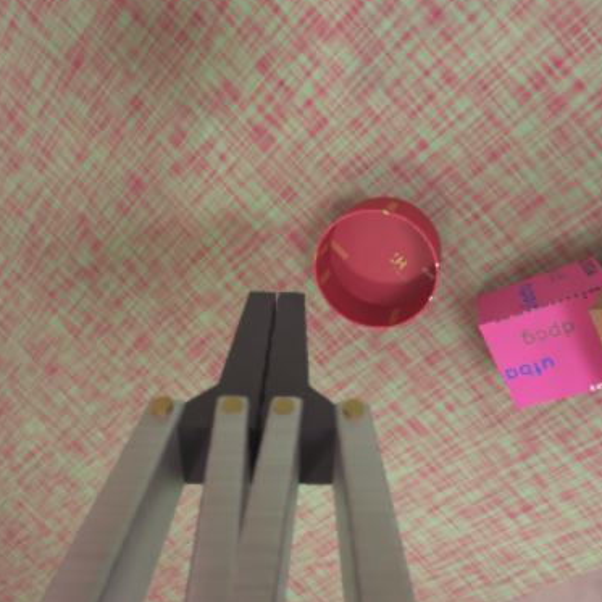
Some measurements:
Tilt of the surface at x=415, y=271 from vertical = 90 degrees
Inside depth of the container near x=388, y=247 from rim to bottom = 28 millimetres
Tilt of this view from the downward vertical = 30 degrees
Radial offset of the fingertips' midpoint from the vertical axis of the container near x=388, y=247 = 22 millimetres
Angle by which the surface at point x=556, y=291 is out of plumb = 1 degree
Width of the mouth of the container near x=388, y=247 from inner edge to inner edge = 61 millimetres
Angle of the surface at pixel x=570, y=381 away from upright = 90 degrees
